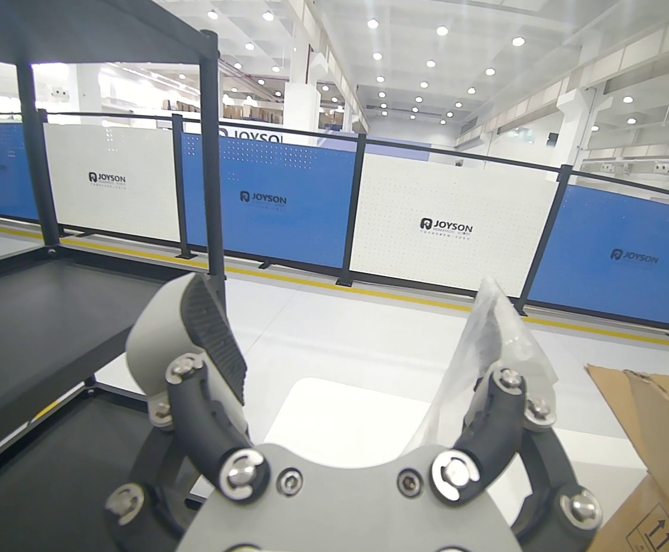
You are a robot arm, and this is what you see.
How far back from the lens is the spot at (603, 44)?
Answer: Its depth is about 5.31 m.
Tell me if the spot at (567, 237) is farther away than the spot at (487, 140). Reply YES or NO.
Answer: NO.
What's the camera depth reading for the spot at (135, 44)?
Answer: It's 0.36 m away.
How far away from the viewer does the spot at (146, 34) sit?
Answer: I'd estimate 0.32 m.
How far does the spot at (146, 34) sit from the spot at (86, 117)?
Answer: roughly 2.99 m
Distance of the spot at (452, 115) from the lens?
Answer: 8.86 m or so.
